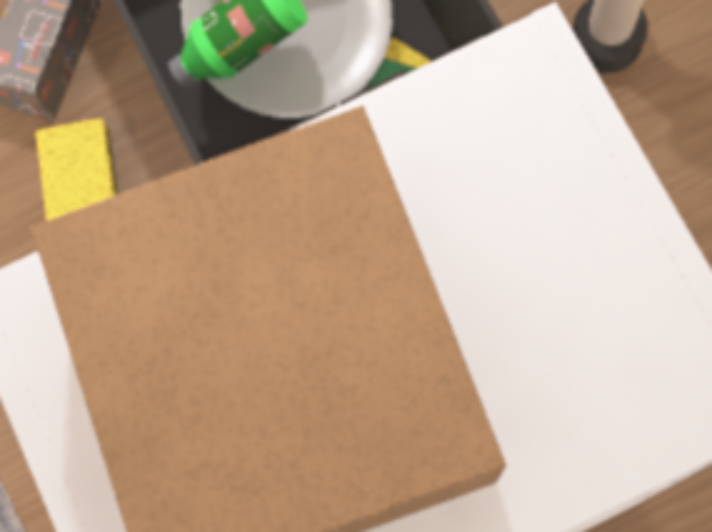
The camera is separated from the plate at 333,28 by 117.6 cm.
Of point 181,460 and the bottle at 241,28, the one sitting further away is the bottle at 241,28.
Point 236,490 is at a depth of 56.1 cm.
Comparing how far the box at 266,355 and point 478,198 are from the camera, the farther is point 478,198.
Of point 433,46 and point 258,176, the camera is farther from point 433,46.
